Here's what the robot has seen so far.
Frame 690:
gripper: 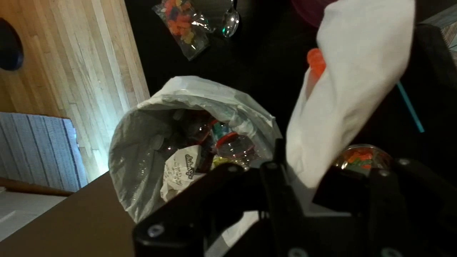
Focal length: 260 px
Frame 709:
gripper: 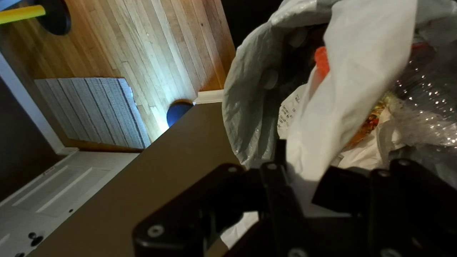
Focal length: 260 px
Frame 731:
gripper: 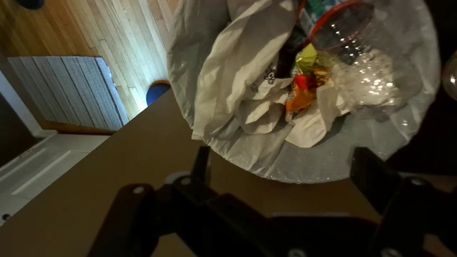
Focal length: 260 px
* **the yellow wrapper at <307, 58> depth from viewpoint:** 14 inches
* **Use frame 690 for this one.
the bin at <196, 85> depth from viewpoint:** 14 inches
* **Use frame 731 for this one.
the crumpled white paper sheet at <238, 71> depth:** 13 inches
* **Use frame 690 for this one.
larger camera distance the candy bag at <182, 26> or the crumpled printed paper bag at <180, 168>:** The candy bag
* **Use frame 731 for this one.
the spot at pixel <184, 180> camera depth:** 5 inches
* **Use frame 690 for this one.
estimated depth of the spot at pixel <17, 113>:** 81 inches
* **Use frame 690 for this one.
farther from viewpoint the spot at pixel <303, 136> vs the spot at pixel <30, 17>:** The spot at pixel <30, 17>
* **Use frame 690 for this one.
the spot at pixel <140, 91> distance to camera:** 64 inches
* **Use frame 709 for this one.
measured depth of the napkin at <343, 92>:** 5 inches
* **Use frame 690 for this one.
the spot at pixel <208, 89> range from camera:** 14 inches
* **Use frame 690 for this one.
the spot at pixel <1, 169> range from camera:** 95 inches
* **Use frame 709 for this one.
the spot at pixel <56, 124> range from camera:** 105 inches
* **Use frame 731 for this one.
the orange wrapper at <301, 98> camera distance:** 14 inches
